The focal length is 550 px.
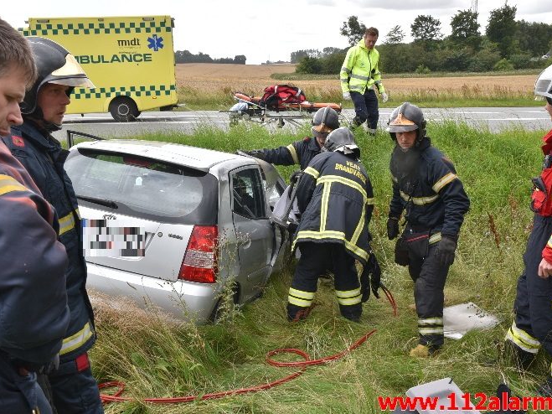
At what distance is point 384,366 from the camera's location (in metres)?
3.42

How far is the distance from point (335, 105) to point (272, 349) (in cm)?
814

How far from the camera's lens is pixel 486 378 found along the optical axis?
131 inches

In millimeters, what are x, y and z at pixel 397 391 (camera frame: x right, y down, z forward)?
(733, 1114, 3285)

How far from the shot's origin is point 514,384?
11.0ft

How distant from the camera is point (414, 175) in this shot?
159 inches

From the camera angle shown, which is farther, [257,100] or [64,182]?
[257,100]

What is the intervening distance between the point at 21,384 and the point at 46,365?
21 centimetres

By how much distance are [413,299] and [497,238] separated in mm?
977

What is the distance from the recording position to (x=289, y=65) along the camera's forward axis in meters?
64.1

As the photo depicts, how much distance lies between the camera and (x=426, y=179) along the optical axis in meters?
3.99

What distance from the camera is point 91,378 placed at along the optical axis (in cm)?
224

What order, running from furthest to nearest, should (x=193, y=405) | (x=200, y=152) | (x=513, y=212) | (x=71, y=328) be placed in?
1. (x=513, y=212)
2. (x=200, y=152)
3. (x=193, y=405)
4. (x=71, y=328)

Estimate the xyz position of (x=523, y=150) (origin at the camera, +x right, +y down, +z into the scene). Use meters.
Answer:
(3.78, -0.86, 8.31)

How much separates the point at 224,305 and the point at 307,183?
138 cm

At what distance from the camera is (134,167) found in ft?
12.5

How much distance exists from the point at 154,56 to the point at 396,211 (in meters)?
12.7

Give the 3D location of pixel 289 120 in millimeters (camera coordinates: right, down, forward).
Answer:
(277, -1794, 11287)

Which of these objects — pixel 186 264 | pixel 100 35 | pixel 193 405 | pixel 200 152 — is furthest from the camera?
pixel 100 35

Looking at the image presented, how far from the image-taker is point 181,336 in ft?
11.4

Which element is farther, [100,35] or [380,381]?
[100,35]

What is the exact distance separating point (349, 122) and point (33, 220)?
7.93 m

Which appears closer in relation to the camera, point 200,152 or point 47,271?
point 47,271
